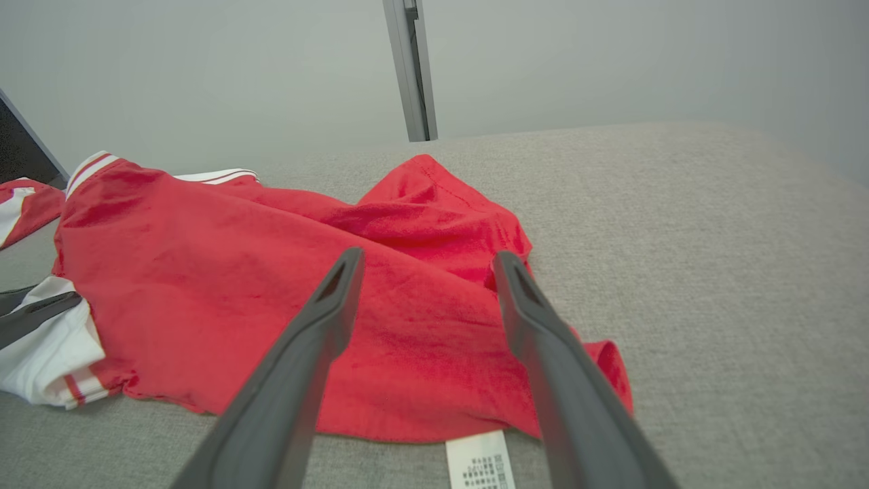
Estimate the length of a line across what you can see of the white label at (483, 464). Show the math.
Physical size ≈ 2.5 cm
Edge pixels: (448, 471), (509, 459)
Size in pixels = sqrt((509 - 448)^2 + (471 - 459)^2) = 62 px
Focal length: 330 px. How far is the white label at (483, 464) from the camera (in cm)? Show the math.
Distance = focal length * physical size / size in pixels = 330 * 2.5 / 62 = 13.3 cm
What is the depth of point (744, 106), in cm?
58.8
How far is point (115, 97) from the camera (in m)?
0.710
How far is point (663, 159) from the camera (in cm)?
29.7
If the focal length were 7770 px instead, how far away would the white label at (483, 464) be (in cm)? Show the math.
Distance = focal length * physical size / size in pixels = 7770 * 2.5 / 62 = 313.3 cm
